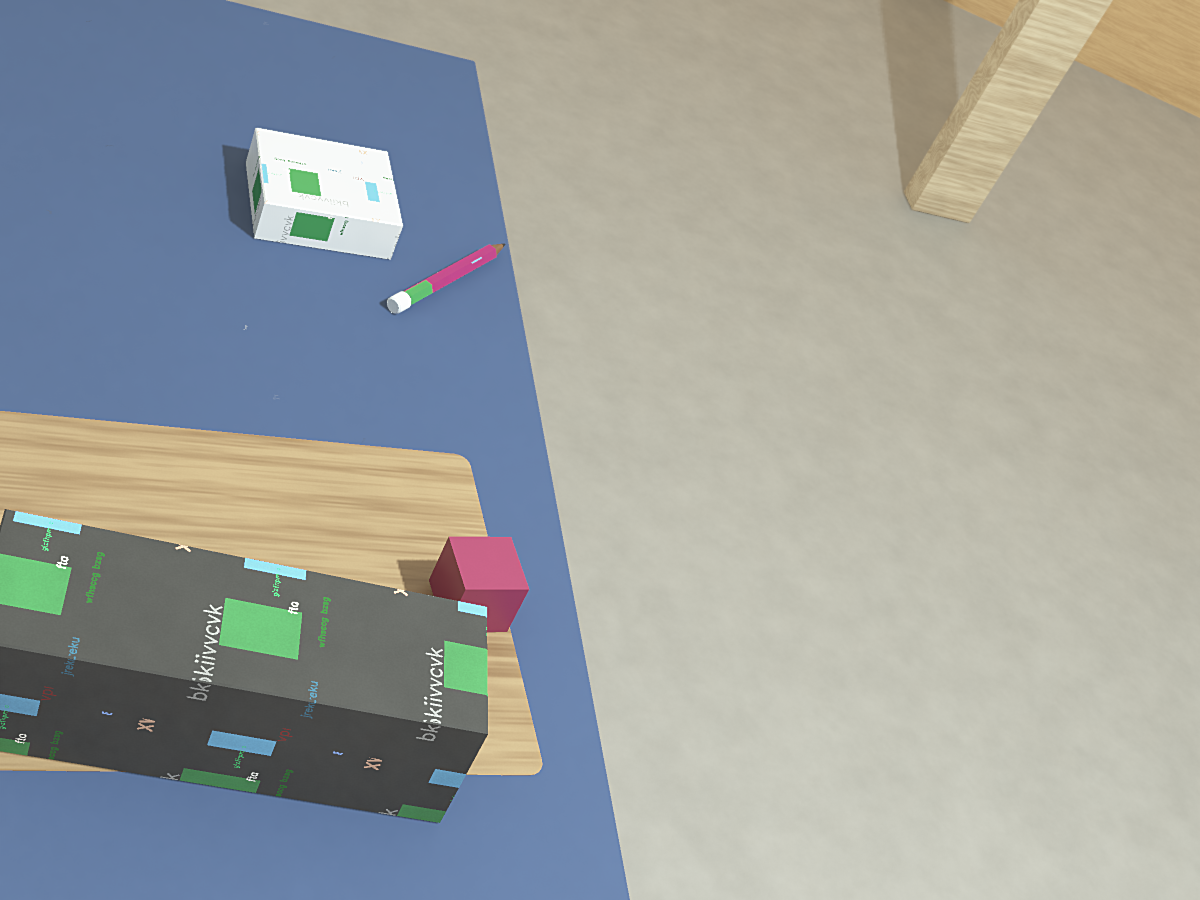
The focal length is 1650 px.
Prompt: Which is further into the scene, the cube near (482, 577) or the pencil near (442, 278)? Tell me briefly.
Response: The pencil is the more distant one.

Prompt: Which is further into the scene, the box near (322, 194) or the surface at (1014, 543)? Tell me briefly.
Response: The surface at (1014, 543) is the more distant one.

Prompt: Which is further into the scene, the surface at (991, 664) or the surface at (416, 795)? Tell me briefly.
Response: The surface at (991, 664) is the more distant one.

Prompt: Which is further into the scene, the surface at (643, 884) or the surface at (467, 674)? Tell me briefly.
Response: The surface at (643, 884) is the more distant one.

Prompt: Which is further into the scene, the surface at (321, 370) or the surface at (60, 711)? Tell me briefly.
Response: The surface at (321, 370) is the more distant one.

